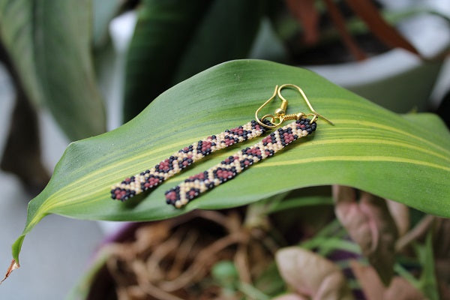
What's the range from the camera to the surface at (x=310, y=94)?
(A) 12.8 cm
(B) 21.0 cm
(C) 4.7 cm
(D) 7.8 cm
B
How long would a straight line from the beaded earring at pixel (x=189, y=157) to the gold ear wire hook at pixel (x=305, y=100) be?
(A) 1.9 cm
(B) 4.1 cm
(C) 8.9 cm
B
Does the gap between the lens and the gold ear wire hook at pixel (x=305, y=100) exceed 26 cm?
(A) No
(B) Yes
A
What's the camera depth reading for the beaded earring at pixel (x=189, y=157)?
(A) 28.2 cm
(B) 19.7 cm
B
